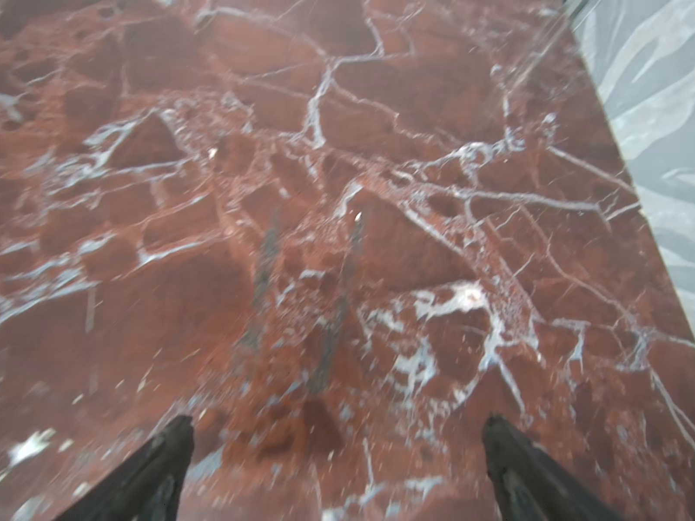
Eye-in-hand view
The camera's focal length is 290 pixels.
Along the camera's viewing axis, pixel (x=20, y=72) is 17.8 centimetres out.
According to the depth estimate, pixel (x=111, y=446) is 13.0 centimetres from the camera.
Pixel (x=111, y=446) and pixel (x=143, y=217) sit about 11.0 centimetres from each other.
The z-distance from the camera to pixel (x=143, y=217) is 16.6 centimetres.
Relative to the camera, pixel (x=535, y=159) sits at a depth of 24.8 centimetres.
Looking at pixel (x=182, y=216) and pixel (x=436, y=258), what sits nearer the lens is pixel (x=182, y=216).
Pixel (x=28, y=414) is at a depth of 12.7 centimetres.
